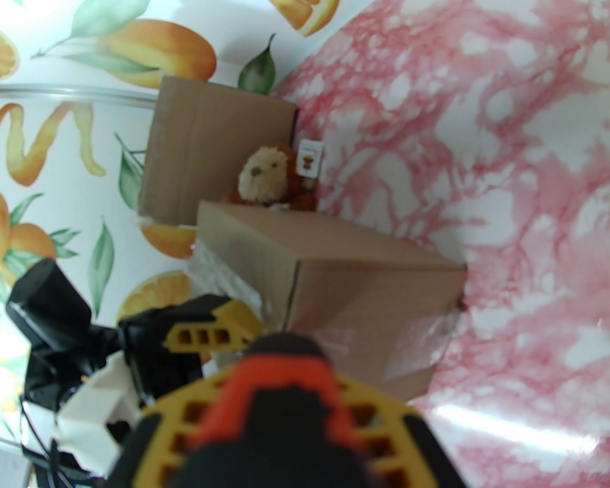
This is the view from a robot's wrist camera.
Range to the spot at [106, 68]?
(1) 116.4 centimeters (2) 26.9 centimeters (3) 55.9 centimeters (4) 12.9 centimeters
3
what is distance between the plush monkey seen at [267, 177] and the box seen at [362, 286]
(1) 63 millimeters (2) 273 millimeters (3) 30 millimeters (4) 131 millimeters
2
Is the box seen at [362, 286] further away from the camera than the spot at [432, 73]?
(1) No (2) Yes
1
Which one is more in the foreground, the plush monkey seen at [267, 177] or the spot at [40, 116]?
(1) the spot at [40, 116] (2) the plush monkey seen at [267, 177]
2
